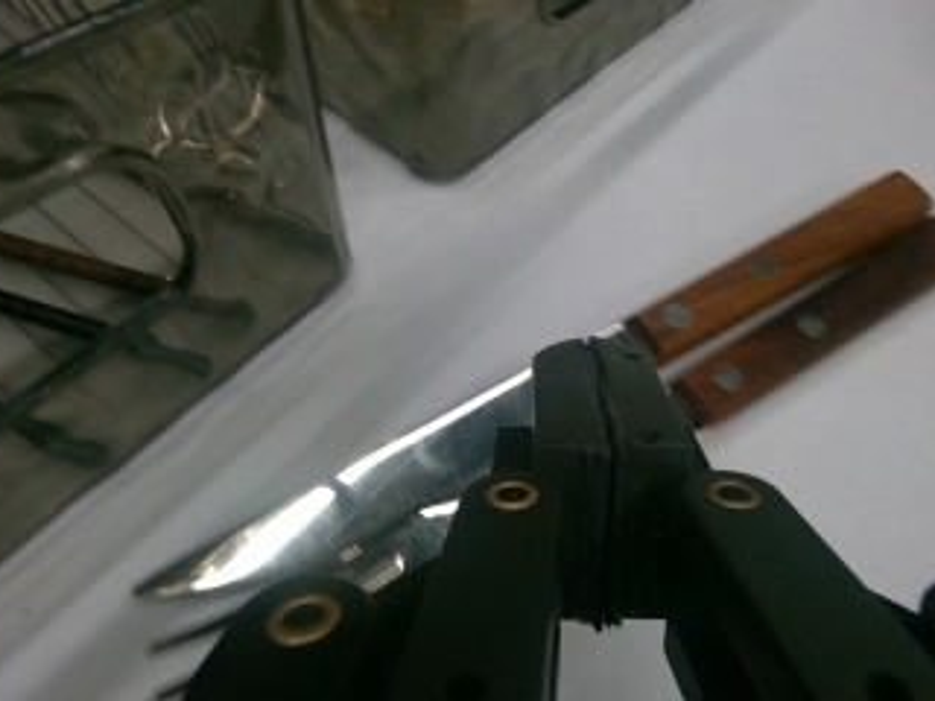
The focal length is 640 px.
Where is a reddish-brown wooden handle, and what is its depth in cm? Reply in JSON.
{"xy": [810, 252], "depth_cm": 15.7}
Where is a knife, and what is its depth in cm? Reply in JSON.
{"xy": [413, 474], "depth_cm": 12.9}
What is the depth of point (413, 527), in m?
0.11
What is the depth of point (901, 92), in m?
0.21
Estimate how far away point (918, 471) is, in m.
0.14
